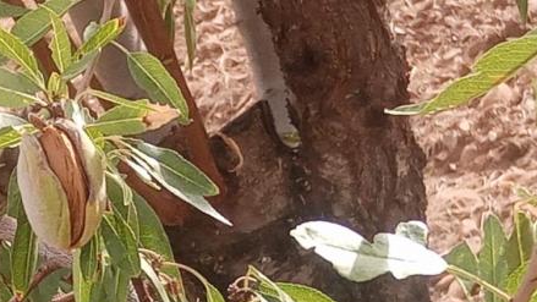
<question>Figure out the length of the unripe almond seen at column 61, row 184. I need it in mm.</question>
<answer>roughly 38 mm</answer>
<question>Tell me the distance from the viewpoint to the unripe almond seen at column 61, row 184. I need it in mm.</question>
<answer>roughly 510 mm</answer>
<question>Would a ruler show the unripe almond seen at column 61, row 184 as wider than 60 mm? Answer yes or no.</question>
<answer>no</answer>
